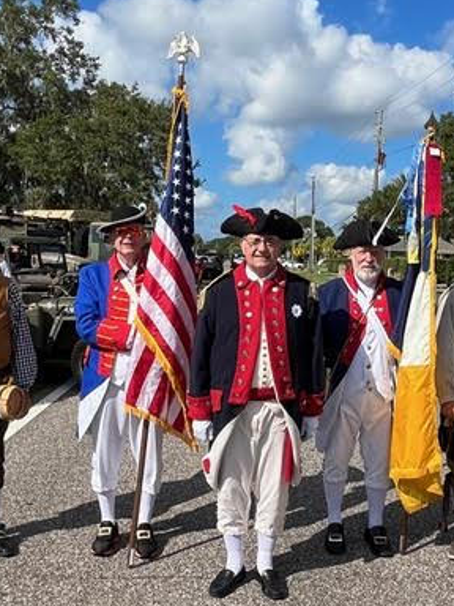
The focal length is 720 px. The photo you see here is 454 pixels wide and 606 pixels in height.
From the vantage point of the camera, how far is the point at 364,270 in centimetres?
442

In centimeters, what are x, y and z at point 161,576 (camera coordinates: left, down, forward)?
(37, 154, 397)

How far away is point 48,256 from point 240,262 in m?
12.7

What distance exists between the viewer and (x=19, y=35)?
40.2m

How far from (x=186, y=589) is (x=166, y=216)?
220cm

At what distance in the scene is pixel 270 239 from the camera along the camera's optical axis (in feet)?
12.6

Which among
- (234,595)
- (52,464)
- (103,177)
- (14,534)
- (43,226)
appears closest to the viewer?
(234,595)

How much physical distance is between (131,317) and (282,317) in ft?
3.43

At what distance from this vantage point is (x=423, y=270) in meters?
4.40

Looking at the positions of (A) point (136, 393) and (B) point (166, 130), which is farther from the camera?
(B) point (166, 130)

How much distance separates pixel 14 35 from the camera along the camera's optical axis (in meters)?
40.0

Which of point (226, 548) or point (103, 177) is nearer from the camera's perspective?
point (226, 548)

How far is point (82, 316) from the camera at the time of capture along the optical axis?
451 cm

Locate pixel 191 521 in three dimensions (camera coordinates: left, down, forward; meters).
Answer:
(0.25, 1.51, 4.89)

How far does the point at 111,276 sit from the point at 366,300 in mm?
1604

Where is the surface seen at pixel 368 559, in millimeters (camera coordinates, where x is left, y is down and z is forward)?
(-860, 1561, 4280)

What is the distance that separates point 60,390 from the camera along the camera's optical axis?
32.7 ft

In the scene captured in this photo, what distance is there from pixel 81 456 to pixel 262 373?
3.20 m

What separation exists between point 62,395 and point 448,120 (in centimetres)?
4073

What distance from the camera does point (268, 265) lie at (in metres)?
3.85

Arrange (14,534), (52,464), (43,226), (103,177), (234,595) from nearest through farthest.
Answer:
(234,595) < (14,534) < (52,464) < (43,226) < (103,177)

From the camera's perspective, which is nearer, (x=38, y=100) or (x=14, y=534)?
(x=14, y=534)

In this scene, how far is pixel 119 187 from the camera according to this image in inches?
1496
